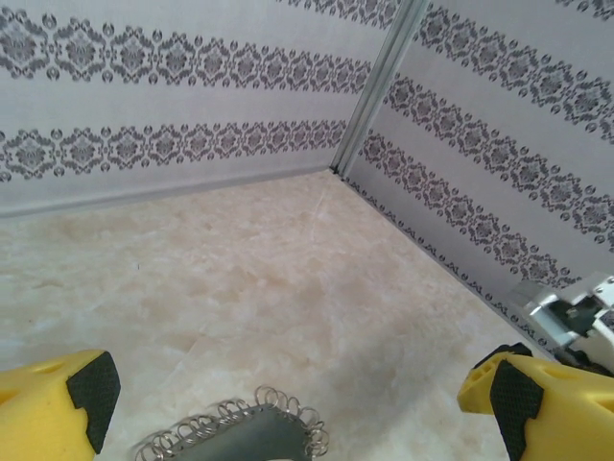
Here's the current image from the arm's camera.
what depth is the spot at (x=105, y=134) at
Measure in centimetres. 51.5 centimetres
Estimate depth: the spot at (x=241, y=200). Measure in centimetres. 66.9 centimetres
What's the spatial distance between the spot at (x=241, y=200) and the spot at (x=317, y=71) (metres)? 0.281 metres
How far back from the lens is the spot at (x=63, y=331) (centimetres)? 38.7 centimetres
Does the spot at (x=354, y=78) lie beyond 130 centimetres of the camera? No
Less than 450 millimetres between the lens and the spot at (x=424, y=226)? No
